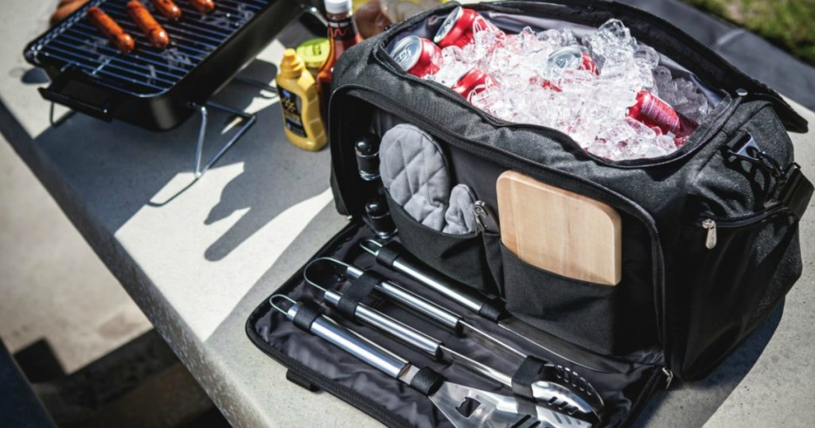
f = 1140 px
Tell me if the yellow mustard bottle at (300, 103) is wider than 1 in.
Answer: Yep.
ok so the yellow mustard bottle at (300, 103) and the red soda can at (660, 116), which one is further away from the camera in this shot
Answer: yellow mustard bottle
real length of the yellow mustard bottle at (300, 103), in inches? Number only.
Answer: 6.0
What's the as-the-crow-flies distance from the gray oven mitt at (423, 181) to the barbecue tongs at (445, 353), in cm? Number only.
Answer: 21.5
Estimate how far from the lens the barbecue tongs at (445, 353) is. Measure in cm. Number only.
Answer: 141.5
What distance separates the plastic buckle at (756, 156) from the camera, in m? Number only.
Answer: 1.243
